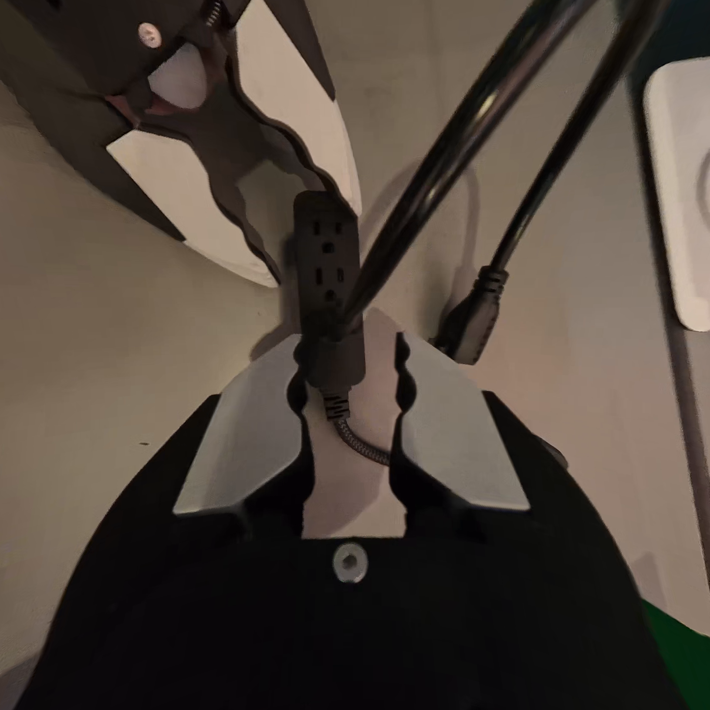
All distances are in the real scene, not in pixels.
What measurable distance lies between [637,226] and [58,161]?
416mm

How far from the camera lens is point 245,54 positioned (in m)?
0.111

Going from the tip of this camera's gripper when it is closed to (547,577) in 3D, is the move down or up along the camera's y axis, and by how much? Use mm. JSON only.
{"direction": "down", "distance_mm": 45}

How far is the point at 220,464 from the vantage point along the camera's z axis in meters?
0.072

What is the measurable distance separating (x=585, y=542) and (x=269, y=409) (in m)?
0.078

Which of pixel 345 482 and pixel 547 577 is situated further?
pixel 345 482

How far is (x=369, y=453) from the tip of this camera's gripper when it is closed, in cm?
9.7

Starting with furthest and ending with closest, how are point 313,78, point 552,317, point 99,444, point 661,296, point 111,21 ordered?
point 661,296 → point 552,317 → point 99,444 → point 313,78 → point 111,21

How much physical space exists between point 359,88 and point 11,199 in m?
0.218

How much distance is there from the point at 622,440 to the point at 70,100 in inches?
15.76

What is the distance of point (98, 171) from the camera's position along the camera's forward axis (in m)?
0.114

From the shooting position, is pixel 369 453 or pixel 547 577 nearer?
pixel 547 577

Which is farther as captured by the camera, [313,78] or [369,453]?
[369,453]

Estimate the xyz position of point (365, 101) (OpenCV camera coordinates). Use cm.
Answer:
(0.7, -17.2, 20.2)

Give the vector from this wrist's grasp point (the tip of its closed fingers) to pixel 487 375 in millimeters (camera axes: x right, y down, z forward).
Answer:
(104, 22, 86)

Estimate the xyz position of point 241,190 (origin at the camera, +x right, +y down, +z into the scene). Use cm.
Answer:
(-7.2, -10.5, 19.0)

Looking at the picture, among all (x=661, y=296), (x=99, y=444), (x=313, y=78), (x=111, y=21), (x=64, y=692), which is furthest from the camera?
(x=661, y=296)

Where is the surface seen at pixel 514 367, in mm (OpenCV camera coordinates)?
(126, 10, 236)

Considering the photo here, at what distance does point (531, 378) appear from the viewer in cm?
24.0

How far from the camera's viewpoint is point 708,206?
258mm

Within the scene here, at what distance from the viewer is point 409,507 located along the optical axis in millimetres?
75

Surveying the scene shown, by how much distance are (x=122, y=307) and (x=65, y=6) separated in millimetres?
130

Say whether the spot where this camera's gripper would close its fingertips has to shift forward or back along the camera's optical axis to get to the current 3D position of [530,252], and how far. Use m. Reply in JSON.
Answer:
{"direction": "forward", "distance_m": 0.088}

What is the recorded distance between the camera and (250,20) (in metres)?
0.106

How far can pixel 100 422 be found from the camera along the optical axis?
0.180 metres

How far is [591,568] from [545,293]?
0.233 metres

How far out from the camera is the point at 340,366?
172 mm
